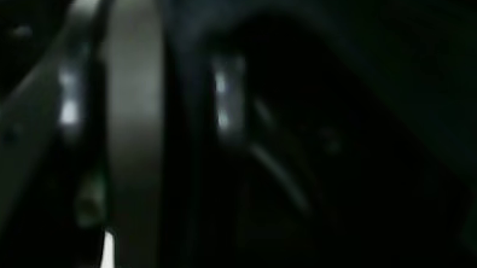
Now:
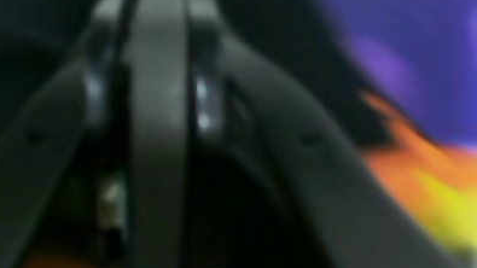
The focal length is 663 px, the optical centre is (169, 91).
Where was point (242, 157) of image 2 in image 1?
on the gripper
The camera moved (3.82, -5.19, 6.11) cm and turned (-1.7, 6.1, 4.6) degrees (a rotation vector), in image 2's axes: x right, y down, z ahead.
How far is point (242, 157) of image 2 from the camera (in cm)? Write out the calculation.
In image 1: it moves with the camera, so can't triangulate
Depth: about 8.6 cm
